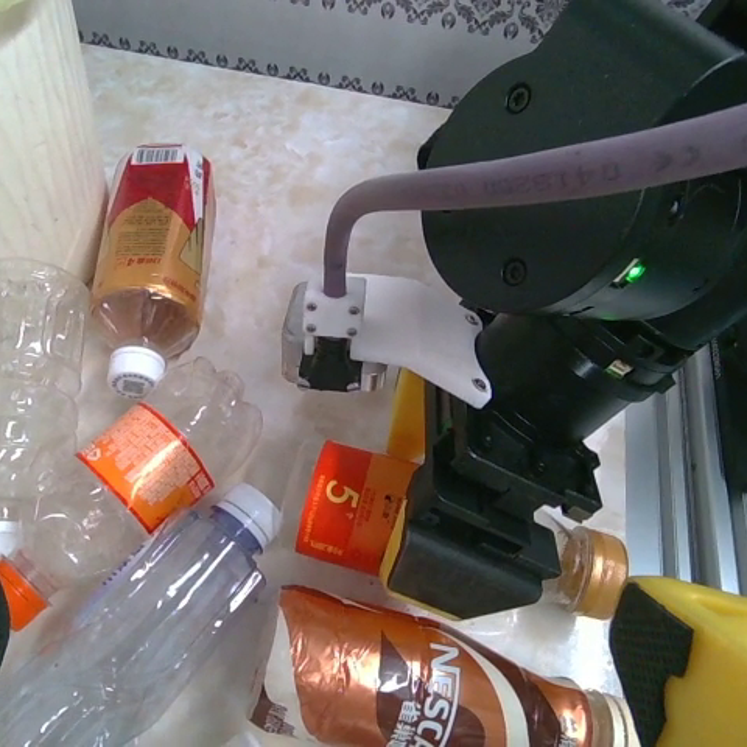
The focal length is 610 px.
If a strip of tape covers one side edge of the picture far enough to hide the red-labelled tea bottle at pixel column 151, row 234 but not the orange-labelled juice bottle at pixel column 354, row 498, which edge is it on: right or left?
left
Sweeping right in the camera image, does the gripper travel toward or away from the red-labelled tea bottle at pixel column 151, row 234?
away from
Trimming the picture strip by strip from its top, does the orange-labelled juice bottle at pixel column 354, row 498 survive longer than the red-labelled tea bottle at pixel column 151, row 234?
yes
